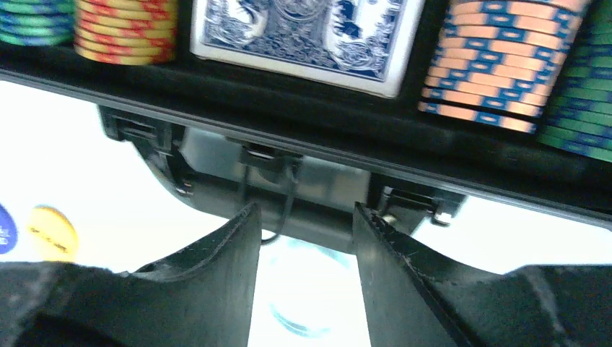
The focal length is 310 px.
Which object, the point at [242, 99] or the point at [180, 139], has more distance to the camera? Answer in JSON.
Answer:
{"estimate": "point at [180, 139]"}
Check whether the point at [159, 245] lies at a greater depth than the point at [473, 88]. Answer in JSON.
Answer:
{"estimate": true}
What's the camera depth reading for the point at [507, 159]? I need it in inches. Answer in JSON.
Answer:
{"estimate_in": 4.2}
